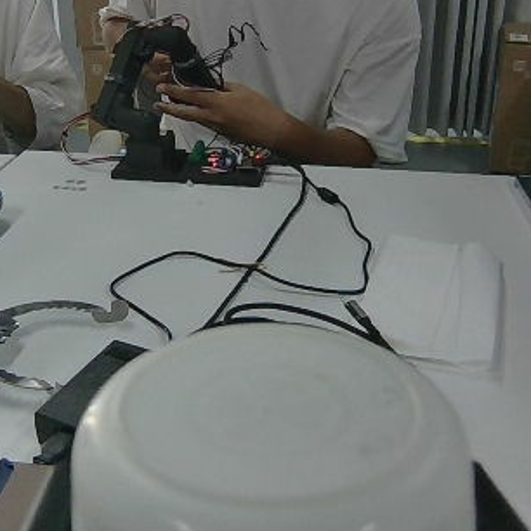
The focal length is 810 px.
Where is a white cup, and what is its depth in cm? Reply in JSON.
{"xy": [275, 474], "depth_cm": 10.6}
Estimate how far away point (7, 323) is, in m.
0.713
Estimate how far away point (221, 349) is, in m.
0.135
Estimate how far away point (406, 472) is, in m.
0.107
